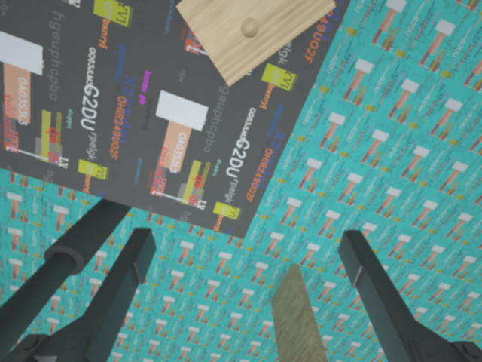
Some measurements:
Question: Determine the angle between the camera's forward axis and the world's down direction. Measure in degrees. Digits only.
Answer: 24

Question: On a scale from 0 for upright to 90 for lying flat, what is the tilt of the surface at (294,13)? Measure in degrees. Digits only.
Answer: 90

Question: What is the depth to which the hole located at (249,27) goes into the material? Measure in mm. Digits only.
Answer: 9

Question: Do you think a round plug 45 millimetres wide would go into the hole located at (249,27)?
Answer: Nope

